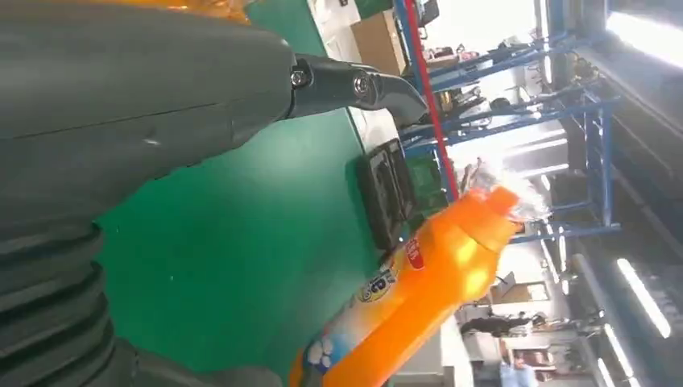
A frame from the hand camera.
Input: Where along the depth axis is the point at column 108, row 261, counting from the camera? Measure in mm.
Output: 278 mm
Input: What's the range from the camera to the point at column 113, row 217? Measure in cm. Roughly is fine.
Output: 29 cm
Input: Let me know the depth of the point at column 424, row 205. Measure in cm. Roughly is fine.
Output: 276 cm
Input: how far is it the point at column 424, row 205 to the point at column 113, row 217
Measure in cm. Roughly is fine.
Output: 261 cm
